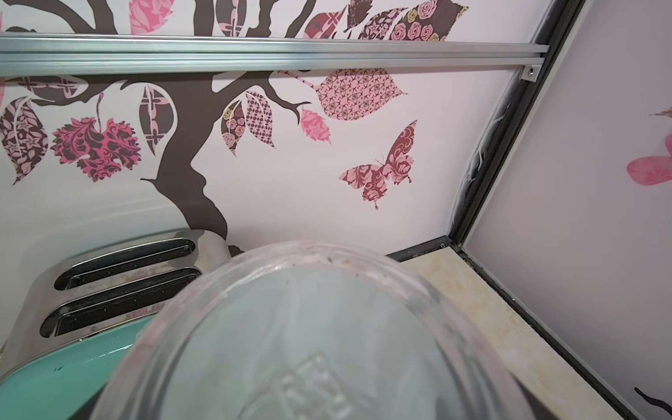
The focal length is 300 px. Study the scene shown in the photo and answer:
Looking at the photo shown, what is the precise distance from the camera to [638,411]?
0.601m

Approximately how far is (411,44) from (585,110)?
14.89 inches

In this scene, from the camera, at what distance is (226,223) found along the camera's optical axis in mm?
484

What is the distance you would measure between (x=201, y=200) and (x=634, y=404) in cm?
81.2

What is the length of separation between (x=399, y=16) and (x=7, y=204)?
21.48 inches

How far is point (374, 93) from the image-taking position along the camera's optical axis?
1.563 ft

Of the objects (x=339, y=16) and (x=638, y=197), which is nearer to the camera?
(x=339, y=16)

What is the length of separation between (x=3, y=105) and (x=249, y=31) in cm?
26.1

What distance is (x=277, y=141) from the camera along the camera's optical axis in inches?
17.32

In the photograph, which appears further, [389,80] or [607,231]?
[607,231]

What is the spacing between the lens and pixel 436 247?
2.619 ft

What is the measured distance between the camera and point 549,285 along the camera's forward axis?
68.2 centimetres

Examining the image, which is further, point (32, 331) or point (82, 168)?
point (82, 168)

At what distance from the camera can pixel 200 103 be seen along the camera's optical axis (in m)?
0.349

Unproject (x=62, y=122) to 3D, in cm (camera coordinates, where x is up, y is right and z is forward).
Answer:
(8.9, -29.9, 28.6)

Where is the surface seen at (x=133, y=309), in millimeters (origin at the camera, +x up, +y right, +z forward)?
(-101, -222, 312)

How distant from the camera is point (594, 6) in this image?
1.701 ft
